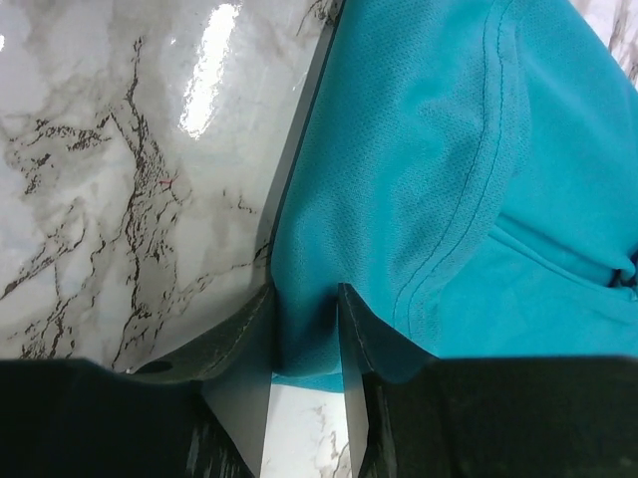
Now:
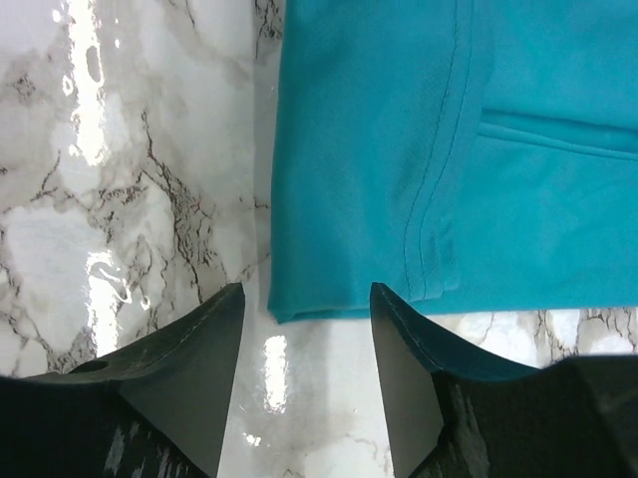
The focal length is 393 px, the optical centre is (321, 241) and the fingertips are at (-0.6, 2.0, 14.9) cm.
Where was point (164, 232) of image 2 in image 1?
[114, 204]
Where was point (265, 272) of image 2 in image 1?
[224, 287]
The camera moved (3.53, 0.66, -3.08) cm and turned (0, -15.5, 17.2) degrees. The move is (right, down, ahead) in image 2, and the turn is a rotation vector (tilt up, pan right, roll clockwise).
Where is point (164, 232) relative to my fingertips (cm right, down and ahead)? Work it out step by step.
Same point in image 1: (114, 204)
Lens distortion: small
Corrected for the turn = (114, 204) rotated by (0, 15.5, -17.2) degrees = (233, 249)
Disparity in x = 233 - 164 = 69 px
Pixels from centre = 233 - 321 = -88 px
Depth = (focal length * move right - pixels from centre * move ahead) / disparity = (393 * 3.53 - (-88) * (-3.08)) / 69 = (1387.29 - 271.04) / 69 = 1116.25 / 69 = 16.2 cm
Right of the camera = (x - centre x) * depth / focal length = (164 - 321) * 16.2 / 393 = -6.5 cm
Down from the camera = (y - centre y) * depth / focal length = (232 - 241) * 16.2 / 393 = -0.4 cm
Offset = (right, down, depth) - fingertips = (-6.5, -0.4, 16.2) - (-0.6, 2.0, 14.9) = (-5.9, -2.4, 1.3) cm
If I closed now, would that point be between the fingertips? no
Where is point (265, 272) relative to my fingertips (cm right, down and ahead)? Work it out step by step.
Same point in image 1: (224, 287)
Lens distortion: small
Corrected for the turn = (224, 287) rotated by (0, 15.5, -17.2) degrees = (348, 296)
Disparity in x = 348 - 265 = 83 px
Pixels from centre = 348 - 321 = 27 px
Depth = (focal length * move right - pixels from centre * move ahead) / disparity = (393 * 3.53 - 27 * (-3.08)) / 83 = (1387.29 - (-83.16)) / 83 = 1470.45 / 83 = 17.7 cm
Right of the camera = (x - centre x) * depth / focal length = (265 - 321) * 17.7 / 393 = -2.5 cm
Down from the camera = (y - centre y) * depth / focal length = (272 - 241) * 17.7 / 393 = 1.4 cm
Offset = (right, down, depth) - fingertips = (-2.5, 1.4, 17.7) - (-0.6, 2.0, 14.9) = (-1.9, -0.6, 2.8) cm
If I closed now, would that point be between the fingertips? no
